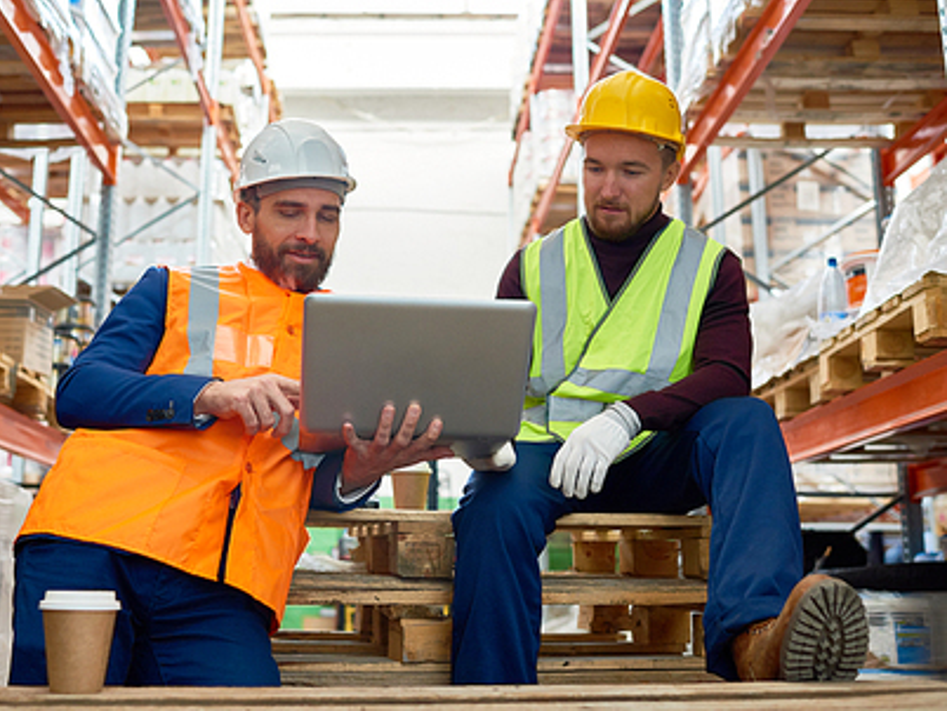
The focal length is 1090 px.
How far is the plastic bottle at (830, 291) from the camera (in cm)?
483.2
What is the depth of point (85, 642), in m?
1.679
